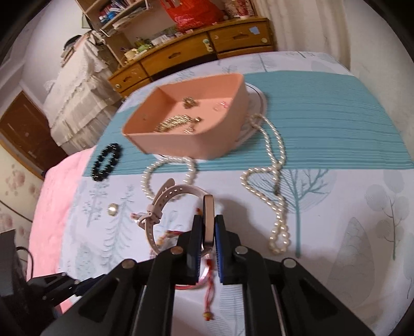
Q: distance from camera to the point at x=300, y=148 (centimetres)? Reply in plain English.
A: Along the camera's viewing axis, the point at x=300, y=148 is 15.0 cm out.
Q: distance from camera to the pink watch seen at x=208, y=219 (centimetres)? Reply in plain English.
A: Along the camera's viewing axis, the pink watch seen at x=208, y=219 is 10.9 cm out.
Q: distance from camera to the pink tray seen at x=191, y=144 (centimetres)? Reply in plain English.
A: Along the camera's viewing axis, the pink tray seen at x=191, y=144 is 16.6 cm out.
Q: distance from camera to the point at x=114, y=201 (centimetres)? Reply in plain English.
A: Along the camera's viewing axis, the point at x=114, y=201 is 21.5 cm out.
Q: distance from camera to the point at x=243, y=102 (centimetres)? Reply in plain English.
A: Along the camera's viewing axis, the point at x=243, y=102 is 18.5 cm out.
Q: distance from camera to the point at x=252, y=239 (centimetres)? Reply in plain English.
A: Along the camera's viewing axis, the point at x=252, y=239 is 12.6 cm out.
